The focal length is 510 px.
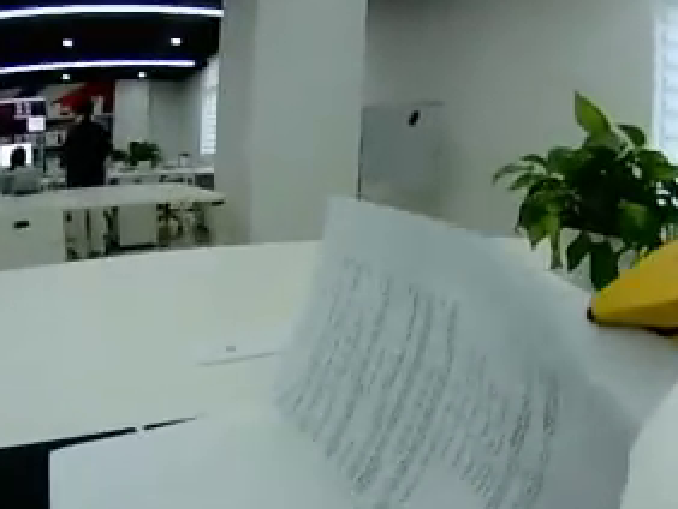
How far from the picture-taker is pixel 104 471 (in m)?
0.303

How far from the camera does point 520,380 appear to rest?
197 millimetres

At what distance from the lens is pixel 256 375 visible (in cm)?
48.3

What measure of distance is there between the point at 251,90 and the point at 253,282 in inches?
86.94

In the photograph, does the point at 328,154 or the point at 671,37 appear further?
the point at 328,154

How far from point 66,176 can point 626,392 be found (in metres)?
4.664

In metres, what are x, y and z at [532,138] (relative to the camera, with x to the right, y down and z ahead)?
(1.132, -0.721, 2.799)

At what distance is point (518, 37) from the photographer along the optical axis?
2847 mm

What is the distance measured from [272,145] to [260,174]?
0.182 metres

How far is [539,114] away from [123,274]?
2.615m

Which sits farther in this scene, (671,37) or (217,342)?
(671,37)

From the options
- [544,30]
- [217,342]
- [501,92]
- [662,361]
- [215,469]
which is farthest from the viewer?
[501,92]

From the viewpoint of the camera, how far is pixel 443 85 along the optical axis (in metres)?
3.393

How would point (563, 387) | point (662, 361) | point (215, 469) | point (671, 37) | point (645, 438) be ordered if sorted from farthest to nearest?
point (671, 37) → point (645, 438) → point (215, 469) → point (563, 387) → point (662, 361)

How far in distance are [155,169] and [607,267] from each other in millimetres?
4888

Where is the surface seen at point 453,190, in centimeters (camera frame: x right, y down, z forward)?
(76.1, -44.1, 333.4)

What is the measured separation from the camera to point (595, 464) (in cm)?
15.6

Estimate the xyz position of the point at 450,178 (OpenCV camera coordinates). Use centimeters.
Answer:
(75.0, -52.6, 335.3)

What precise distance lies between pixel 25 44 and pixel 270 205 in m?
4.978

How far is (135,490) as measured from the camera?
28.6cm

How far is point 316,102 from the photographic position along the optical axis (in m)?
2.948

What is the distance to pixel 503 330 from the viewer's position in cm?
20.9

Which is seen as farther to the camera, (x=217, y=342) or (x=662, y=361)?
(x=217, y=342)
